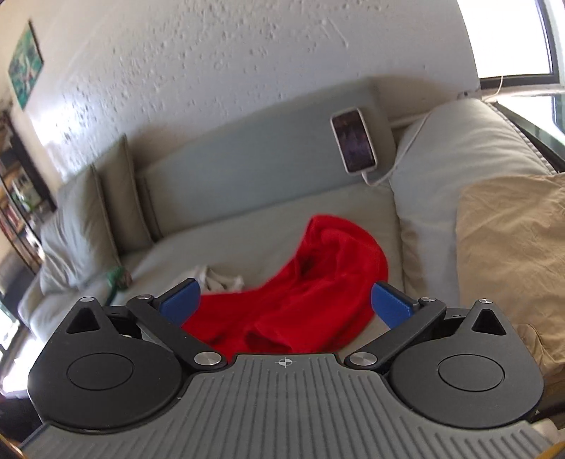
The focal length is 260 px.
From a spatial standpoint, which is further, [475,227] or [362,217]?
[362,217]

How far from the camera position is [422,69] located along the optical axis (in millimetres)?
598

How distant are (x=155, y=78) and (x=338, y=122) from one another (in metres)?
0.681

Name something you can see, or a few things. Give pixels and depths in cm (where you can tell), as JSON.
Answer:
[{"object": "pale garment", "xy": [219, 277], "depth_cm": 56.3}, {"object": "tan cloth", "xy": [512, 254], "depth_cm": 20.6}, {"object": "red garment", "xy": [311, 282]}]

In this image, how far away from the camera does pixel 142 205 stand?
93.8 centimetres

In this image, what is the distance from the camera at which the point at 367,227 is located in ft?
1.673

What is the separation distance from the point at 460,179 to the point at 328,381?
43.7 cm

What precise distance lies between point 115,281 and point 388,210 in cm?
77.7

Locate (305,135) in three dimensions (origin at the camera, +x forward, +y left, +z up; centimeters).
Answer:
(67.2, -4.3, 23.3)

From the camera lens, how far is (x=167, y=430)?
0.033m

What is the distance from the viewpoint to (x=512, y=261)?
20.1 cm

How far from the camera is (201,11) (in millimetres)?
595

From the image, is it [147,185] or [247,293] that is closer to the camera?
[247,293]

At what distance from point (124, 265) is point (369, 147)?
3.054 ft

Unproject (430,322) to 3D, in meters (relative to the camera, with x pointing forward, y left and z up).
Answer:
(0.071, -0.045, -0.032)

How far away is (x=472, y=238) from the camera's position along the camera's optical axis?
0.860 ft

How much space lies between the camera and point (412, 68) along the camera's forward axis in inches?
23.79

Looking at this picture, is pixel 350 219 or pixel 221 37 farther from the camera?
pixel 221 37
